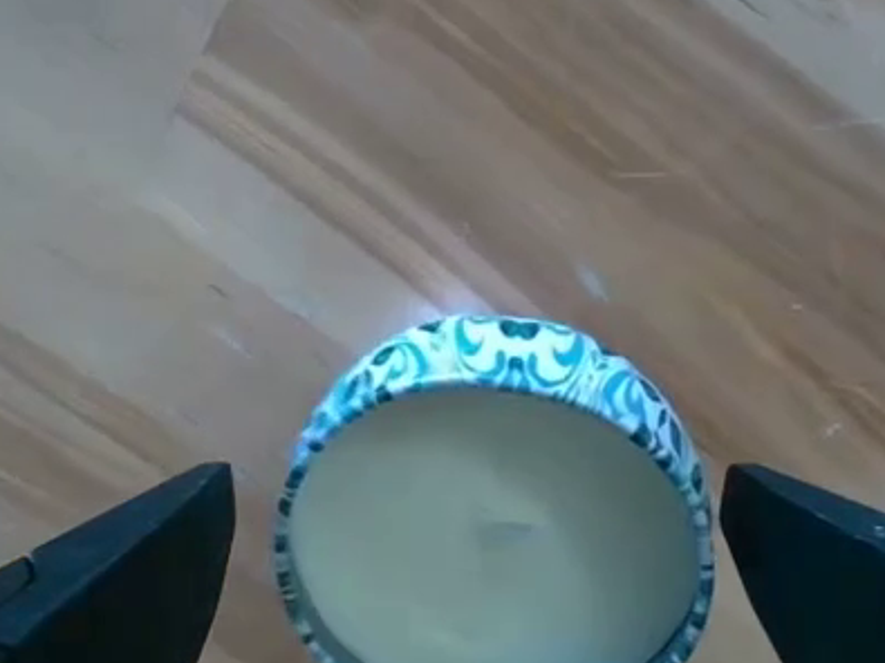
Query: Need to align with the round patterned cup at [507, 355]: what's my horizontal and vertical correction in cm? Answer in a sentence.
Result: Correction is 0.0cm right and 2.3cm up.
